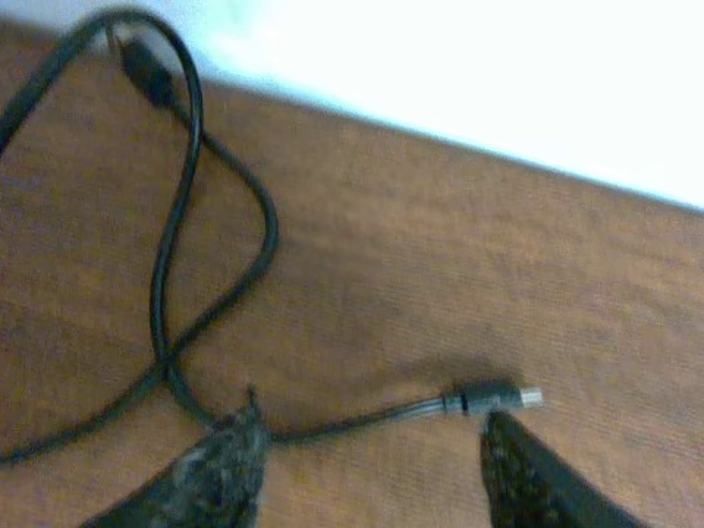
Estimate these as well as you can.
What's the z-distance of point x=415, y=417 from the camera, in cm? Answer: 13 cm
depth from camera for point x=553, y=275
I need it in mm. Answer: 143 mm
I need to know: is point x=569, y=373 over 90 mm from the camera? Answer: yes
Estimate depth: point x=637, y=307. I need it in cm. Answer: 14 cm
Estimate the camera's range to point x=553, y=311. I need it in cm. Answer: 14 cm
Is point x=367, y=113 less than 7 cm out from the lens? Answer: no
